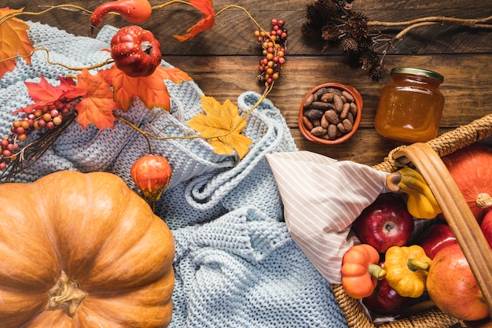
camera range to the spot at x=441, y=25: 93 cm
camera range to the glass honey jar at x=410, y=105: 88 cm
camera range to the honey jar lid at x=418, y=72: 85 cm
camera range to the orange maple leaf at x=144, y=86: 84 cm
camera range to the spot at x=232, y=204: 90 cm
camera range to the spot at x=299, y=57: 94 cm
